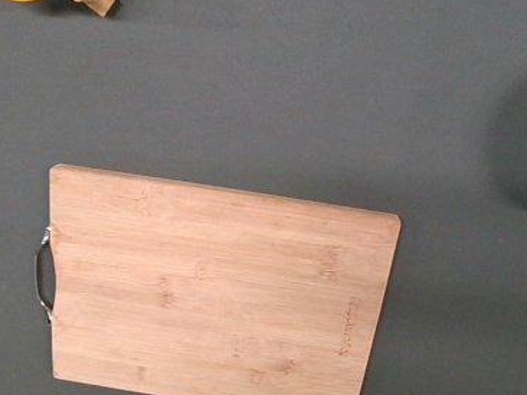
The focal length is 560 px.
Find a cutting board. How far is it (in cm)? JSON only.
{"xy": [218, 296], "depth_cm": 55.6}
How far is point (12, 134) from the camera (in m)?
0.522
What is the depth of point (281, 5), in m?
0.467
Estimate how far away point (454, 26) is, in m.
0.464
